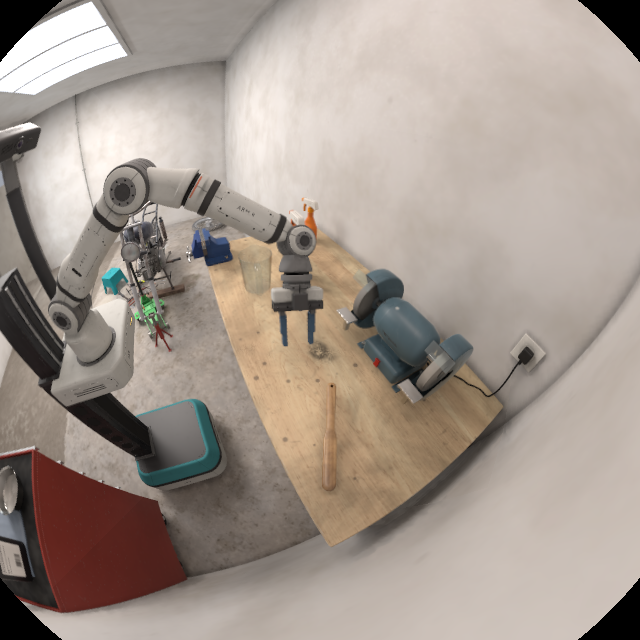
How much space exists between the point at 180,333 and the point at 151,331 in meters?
0.313

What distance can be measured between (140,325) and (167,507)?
1.594m

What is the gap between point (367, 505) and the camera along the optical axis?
42.4cm

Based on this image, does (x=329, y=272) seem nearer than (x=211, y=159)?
Yes

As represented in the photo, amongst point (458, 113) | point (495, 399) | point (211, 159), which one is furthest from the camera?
point (211, 159)

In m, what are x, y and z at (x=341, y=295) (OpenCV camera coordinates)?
(0.081, -0.092, 0.925)

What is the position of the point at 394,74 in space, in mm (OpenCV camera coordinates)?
(258, -850, 526)

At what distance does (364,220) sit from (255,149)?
1.704m

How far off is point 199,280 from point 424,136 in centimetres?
242.8

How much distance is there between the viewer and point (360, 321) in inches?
30.82

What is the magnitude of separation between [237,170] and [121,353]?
9.901 feet

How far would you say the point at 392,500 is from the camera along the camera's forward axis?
43.2cm

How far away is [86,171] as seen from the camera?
6.694 ft

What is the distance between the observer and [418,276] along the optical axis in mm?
826

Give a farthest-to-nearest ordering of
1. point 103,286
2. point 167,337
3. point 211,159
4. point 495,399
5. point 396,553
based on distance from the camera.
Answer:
point 211,159, point 103,286, point 167,337, point 495,399, point 396,553

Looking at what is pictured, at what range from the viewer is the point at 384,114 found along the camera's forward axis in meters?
0.658

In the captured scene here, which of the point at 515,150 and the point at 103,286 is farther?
the point at 103,286

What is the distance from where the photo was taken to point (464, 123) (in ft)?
1.457

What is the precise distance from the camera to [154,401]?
4.588 feet

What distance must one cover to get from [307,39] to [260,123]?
1.010 meters

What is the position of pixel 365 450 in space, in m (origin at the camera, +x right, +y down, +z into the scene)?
(0.107, 0.307, 0.521)

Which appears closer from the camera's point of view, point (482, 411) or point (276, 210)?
point (482, 411)

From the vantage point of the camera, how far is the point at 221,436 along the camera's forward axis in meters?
1.317
